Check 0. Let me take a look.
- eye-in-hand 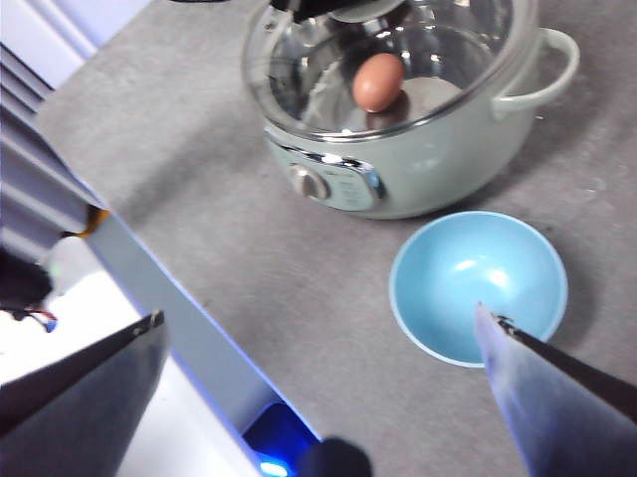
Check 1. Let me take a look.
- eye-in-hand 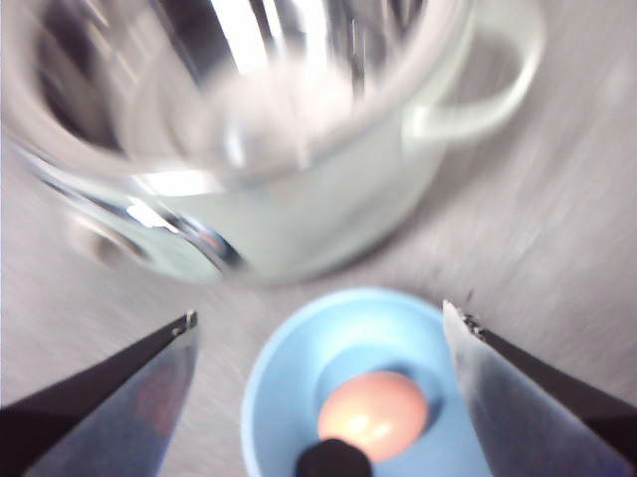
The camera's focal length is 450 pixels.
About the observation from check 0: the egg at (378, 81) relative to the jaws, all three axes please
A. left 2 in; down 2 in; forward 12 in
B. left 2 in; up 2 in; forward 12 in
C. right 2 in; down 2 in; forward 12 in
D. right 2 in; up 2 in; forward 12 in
D
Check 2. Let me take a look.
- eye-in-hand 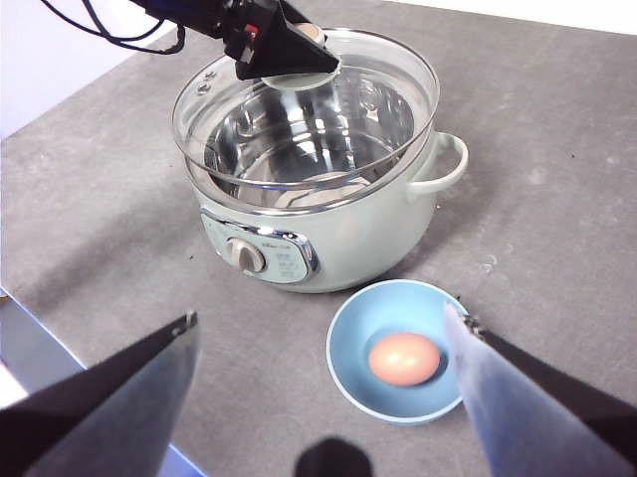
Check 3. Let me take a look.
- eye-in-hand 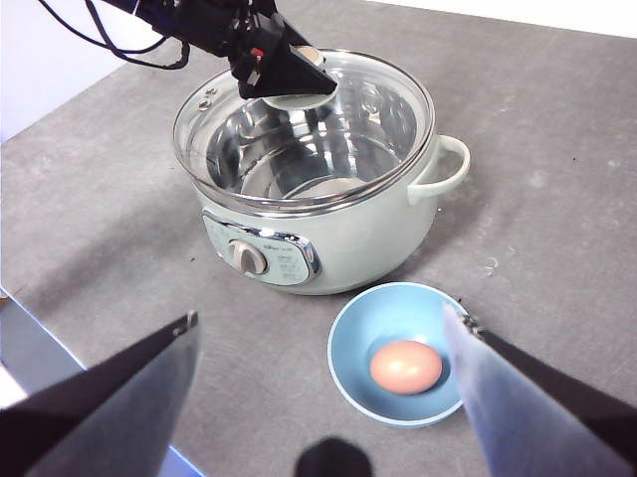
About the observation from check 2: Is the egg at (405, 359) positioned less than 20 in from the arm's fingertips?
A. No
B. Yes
B
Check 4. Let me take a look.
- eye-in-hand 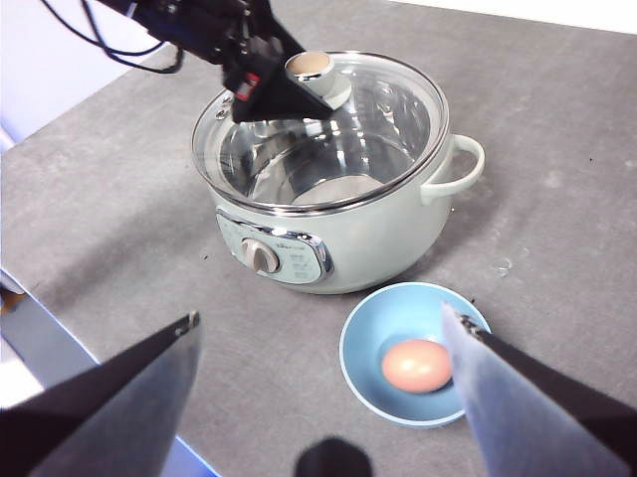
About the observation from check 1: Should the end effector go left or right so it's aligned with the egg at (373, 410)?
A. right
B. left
A
